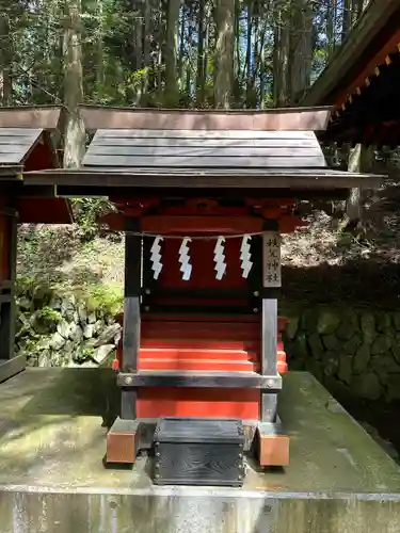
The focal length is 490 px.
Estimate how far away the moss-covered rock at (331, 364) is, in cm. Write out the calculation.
Edges: (329, 351), (329, 375)
Real span ≈ 39.7 cm
Span in the image = 375 - 351 = 24 px
Depth = focal length · real span / span in the image = 490 · 39.7 / 24 = 810.5 cm
